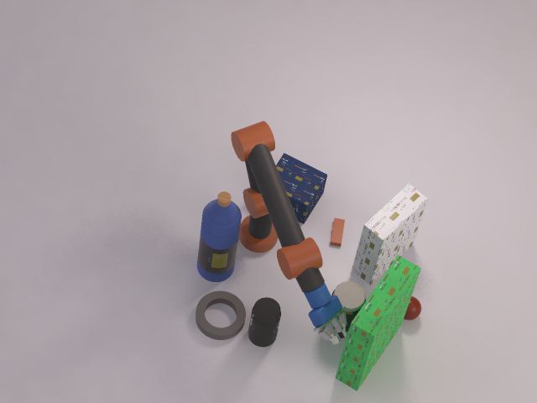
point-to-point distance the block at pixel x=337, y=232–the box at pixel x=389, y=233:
0.25 m.
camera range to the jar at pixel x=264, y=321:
3.74 m.
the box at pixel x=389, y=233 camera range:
3.78 m.
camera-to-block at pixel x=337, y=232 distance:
4.00 m.
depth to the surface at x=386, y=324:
3.64 m.
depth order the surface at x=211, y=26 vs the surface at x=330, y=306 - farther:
The surface at x=211, y=26.
